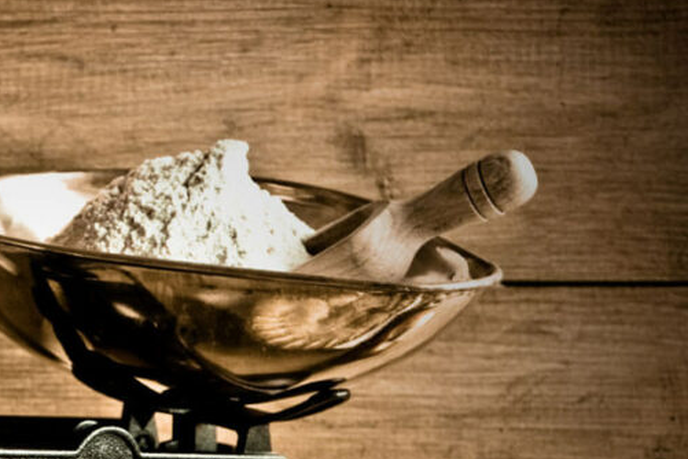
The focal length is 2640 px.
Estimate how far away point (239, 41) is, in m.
1.423
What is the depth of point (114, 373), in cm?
120.5
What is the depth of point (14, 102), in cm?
142.5
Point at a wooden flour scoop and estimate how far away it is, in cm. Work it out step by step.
Location: (419, 219)
Edges: (298, 272), (532, 168)
Size in pixels = √((532 − 298)² + (272 − 168)²) = 256 px
Real size ≈ 11.6 cm
Distance from the camera = focal length × real size ÷ size in pixels = 2640 × 11.6 ÷ 256 = 119.6 cm
